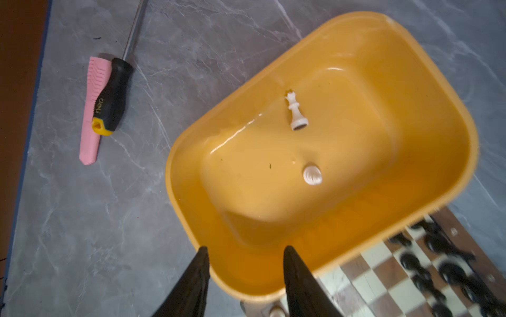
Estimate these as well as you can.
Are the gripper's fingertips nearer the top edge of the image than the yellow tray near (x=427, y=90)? no
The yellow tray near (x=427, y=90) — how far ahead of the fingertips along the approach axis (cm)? 9.0
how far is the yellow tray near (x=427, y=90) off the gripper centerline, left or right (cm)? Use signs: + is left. -15.1
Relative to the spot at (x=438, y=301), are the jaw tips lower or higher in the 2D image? higher
